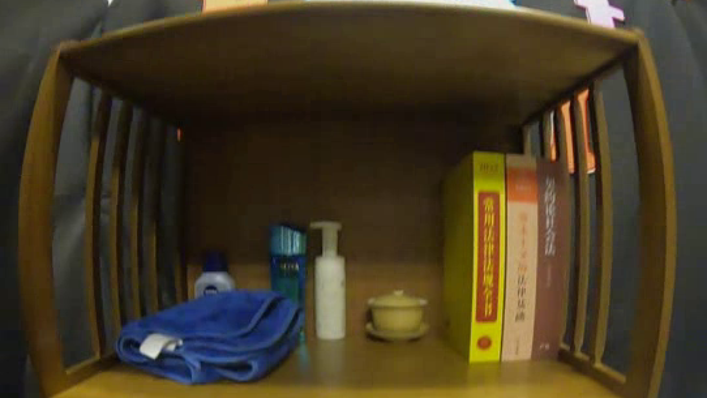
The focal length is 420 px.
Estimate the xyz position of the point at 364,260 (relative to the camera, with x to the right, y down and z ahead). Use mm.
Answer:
(17, 105, 628)

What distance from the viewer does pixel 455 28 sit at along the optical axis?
0.336 m

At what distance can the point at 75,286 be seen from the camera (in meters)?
0.774

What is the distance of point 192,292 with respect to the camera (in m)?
0.619

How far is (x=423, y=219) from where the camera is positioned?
0.630 metres

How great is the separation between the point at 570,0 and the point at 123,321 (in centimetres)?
145.1

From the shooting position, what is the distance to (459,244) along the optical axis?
0.511 metres

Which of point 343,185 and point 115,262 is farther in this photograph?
point 343,185

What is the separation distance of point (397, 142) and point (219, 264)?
0.338 meters

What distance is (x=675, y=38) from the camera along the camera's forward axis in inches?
38.76

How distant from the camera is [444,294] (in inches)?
23.33

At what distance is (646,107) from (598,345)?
0.890 ft

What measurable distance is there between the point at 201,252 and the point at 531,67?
55.2 cm

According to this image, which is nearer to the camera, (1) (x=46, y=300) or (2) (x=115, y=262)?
(1) (x=46, y=300)

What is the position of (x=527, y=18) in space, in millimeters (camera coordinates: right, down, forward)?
(138, -185, 303)

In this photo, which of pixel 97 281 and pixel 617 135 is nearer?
pixel 97 281

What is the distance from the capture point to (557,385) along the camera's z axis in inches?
13.05

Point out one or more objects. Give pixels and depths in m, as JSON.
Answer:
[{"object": "saucer", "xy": [398, 336], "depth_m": 0.533}, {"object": "folded blue towel", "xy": [213, 336], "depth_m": 0.375}, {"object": "small bottle", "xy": [213, 275], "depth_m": 0.575}, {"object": "white pump bottle", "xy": [329, 282], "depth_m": 0.591}]
